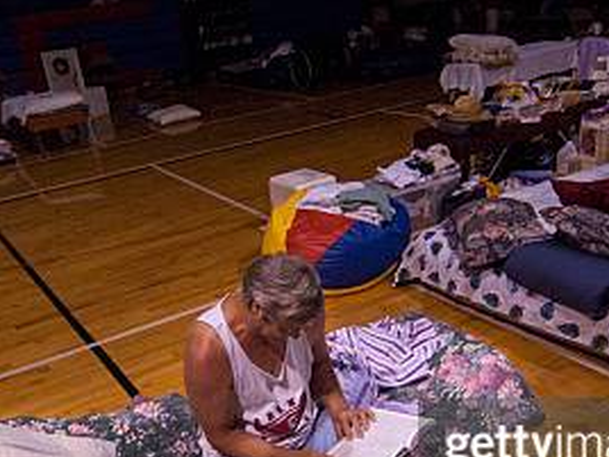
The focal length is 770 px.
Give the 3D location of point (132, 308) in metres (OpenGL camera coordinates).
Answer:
(-1.11, -0.52, -4.92)

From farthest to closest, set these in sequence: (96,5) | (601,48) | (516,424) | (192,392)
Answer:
(96,5) → (601,48) → (516,424) → (192,392)

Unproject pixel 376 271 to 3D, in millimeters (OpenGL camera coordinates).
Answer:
(455, -282, -4908)

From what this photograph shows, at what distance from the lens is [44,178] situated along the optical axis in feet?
27.2

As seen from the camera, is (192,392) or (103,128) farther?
(103,128)

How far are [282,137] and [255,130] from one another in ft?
1.98

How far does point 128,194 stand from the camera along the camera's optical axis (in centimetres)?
742

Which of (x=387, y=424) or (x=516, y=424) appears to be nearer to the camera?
(x=387, y=424)

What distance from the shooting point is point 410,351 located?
10.5 feet

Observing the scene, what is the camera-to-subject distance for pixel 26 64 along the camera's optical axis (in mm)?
11425

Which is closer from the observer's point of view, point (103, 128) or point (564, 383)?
point (564, 383)

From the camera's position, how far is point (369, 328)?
11.2 feet

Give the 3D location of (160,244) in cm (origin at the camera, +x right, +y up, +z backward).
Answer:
(-113, -13, -601)

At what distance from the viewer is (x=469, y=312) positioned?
442cm

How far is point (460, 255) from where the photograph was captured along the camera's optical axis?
440 centimetres

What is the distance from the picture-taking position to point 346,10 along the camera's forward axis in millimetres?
14103

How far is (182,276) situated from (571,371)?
2.71 m

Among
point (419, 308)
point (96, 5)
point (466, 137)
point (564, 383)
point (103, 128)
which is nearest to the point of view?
point (564, 383)

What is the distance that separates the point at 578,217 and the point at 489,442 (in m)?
1.48

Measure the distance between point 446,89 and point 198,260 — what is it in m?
4.47

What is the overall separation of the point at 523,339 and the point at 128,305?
2.48m

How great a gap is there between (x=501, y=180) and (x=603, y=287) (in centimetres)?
296

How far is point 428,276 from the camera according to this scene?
15.3ft
